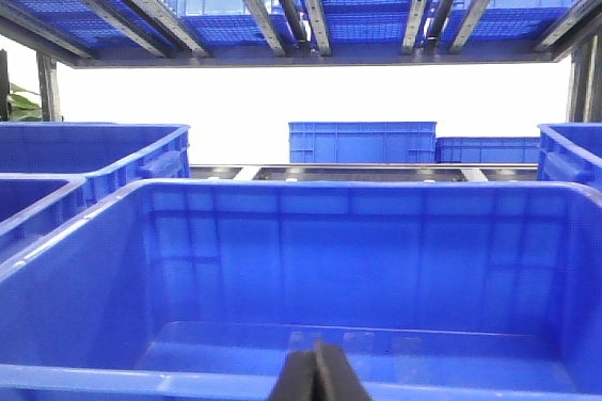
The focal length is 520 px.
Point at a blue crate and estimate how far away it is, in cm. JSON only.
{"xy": [316, 143], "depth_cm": 154.4}
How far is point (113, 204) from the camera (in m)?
0.463
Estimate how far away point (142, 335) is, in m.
0.520
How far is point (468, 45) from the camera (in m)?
2.030
